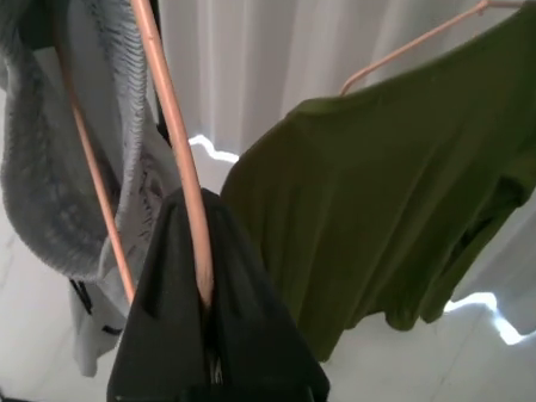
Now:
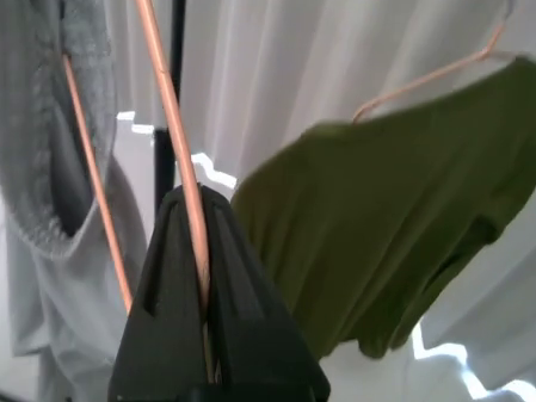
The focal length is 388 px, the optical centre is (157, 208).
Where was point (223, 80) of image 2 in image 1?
[212, 57]
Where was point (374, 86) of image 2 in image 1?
[368, 42]
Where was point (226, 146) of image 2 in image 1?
[223, 125]
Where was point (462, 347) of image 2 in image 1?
[492, 295]
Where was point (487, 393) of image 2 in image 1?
[522, 337]
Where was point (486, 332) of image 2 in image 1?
[514, 277]
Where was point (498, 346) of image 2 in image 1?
[529, 290]
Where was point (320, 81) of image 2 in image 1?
[311, 45]
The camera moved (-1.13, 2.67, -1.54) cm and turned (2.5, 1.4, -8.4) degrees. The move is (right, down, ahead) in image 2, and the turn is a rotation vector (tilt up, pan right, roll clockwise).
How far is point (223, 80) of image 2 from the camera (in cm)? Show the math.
Match in image 1: (212, 57)
Lens distortion: small
Corrected for the turn = (212, 57) rotated by (-2.5, -1.4, 8.4) degrees = (221, 85)
Parallax in y = 85 - 80 = 5 px, too small to triangulate
Estimated depth ~ 144.8 cm
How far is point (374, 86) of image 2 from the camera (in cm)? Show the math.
Match in image 1: (368, 42)
Lens distortion: small
Corrected for the turn = (368, 42) rotated by (-2.5, -1.4, 8.4) degrees = (373, 94)
Parallax in y = 94 - 86 = 8 px, too small to triangulate
Estimated depth ~ 103.8 cm
